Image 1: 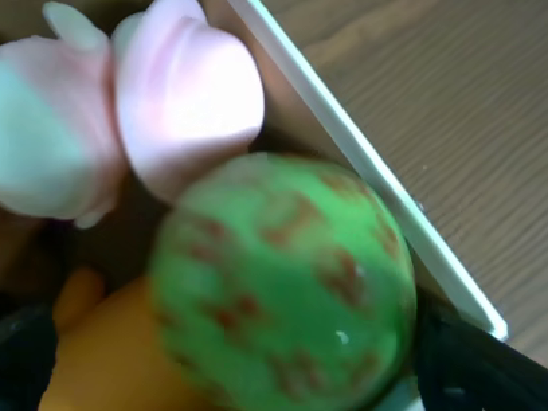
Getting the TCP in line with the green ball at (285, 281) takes 0.012 m to the right and 0.016 m up.
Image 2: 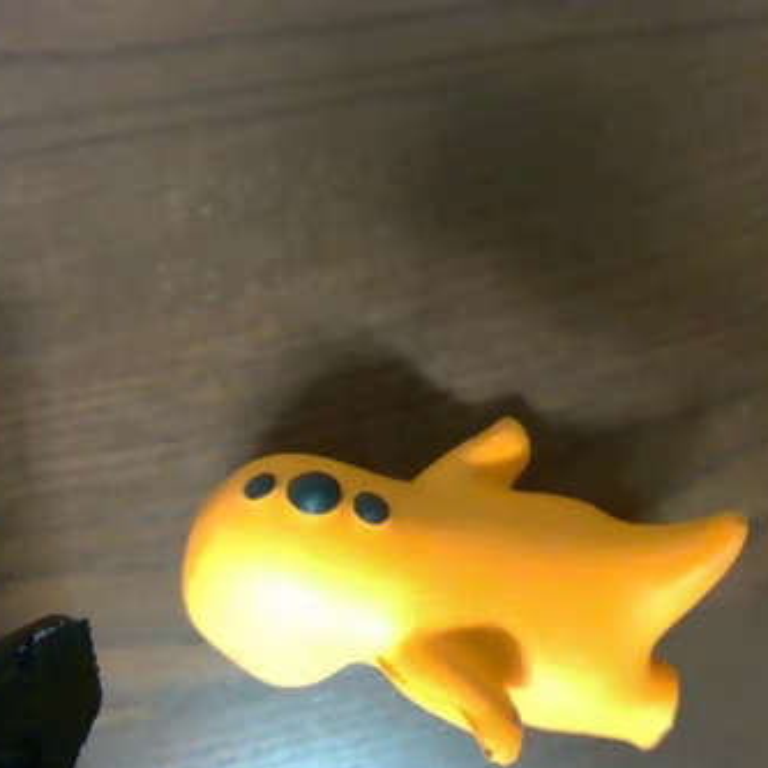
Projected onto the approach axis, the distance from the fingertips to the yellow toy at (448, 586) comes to 0.080 m.
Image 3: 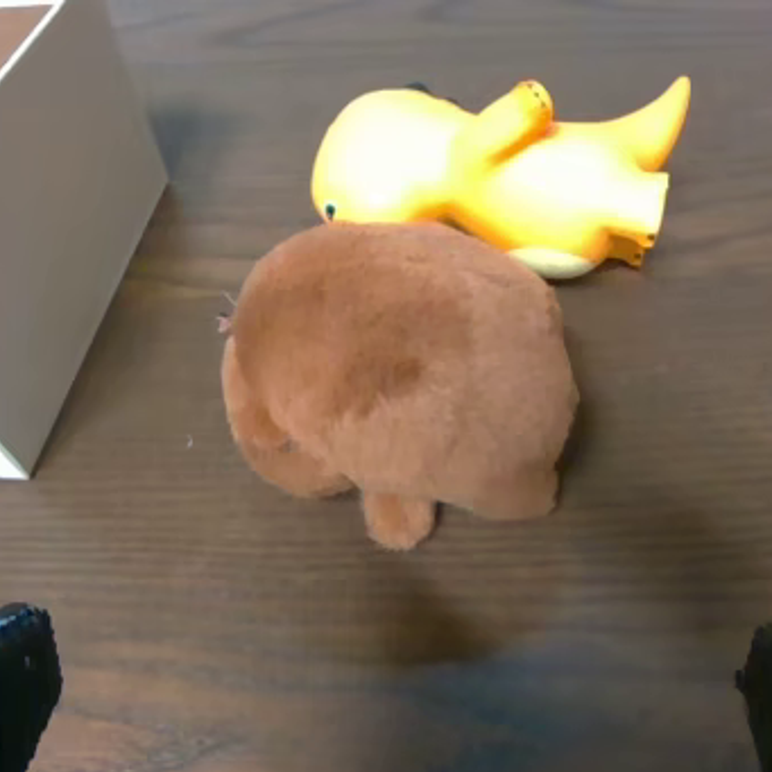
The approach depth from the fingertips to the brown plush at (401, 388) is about 0.102 m.
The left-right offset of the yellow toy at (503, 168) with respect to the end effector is 0.039 m to the right.
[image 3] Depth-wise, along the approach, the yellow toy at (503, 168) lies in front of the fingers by 0.208 m.
